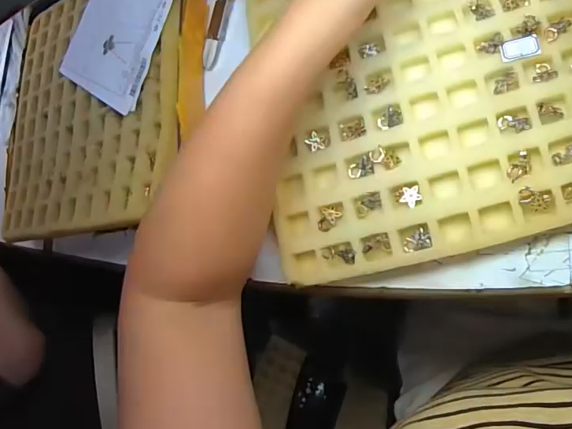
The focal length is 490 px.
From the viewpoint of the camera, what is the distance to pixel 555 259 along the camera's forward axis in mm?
251

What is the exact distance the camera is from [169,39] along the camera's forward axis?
0.361 m

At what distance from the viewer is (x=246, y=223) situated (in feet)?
0.920

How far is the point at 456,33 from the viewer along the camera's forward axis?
276mm

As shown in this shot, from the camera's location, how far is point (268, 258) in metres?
0.334

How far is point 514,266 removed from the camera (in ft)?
0.865

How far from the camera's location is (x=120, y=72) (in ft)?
1.266

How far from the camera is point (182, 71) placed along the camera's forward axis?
1.194 ft

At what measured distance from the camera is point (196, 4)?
38.4 cm
